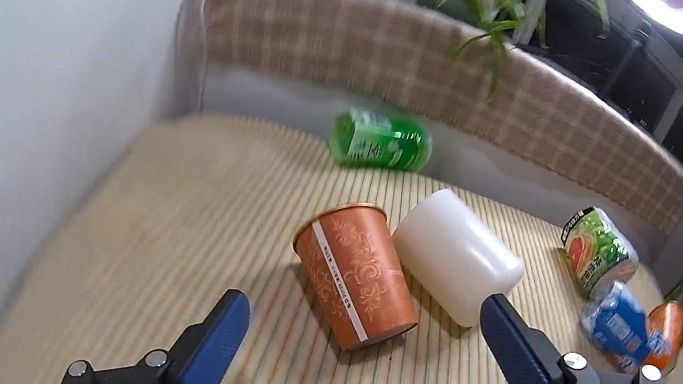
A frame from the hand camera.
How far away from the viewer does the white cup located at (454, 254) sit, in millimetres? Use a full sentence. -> The camera sees the white cup located at (454, 254) at a depth of 214 millimetres.
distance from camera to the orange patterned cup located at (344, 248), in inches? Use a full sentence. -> Relative to the camera, the orange patterned cup located at (344, 248) sits at a depth of 7.5 inches.
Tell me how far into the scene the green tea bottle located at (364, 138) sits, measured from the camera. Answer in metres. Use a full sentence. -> From the lens, the green tea bottle located at (364, 138) is about 0.334 metres away.
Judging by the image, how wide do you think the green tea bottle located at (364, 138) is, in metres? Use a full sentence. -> A gripper closing on the green tea bottle located at (364, 138) needs an opening of about 0.062 metres.
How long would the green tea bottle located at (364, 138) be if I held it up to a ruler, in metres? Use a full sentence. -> Lengthwise, the green tea bottle located at (364, 138) comes in at around 0.125 metres.
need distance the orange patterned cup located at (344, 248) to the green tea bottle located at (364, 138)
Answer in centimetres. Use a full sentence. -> From the orange patterned cup located at (344, 248) to the green tea bottle located at (364, 138) it is 17.6 centimetres.
